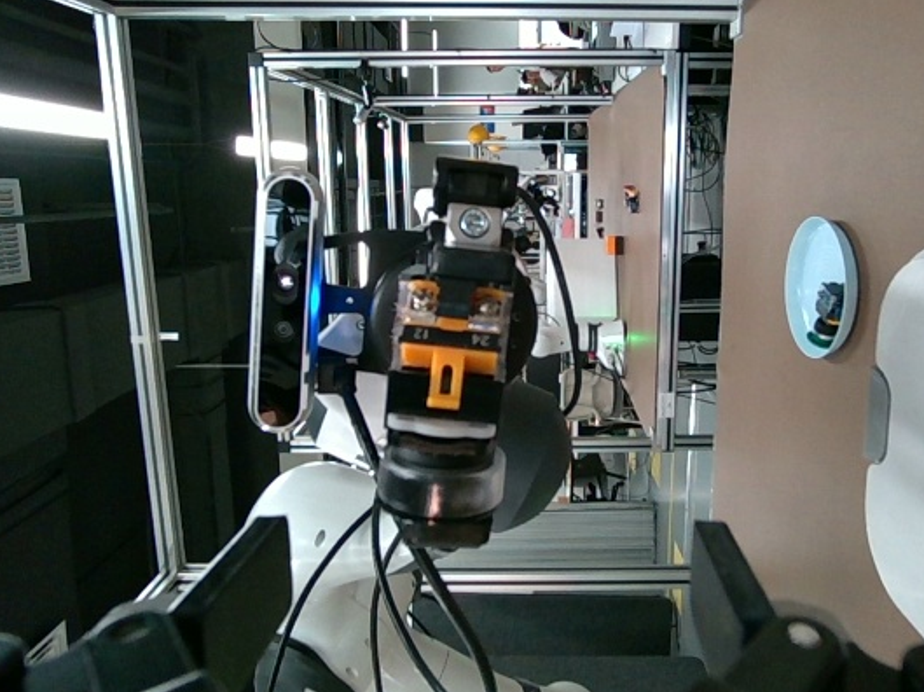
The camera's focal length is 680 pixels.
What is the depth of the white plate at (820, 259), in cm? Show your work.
Physical size ≈ 17.3 cm
Opposite edges: (820, 219), (820, 357)
Size in the image = 357 − 219 = 138 px
Depth = focal length × physical size / size in the image = 680 × 17.3 / 138 = 85.2 cm
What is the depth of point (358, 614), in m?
0.501
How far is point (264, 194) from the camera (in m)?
0.195
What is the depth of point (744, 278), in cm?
121.3
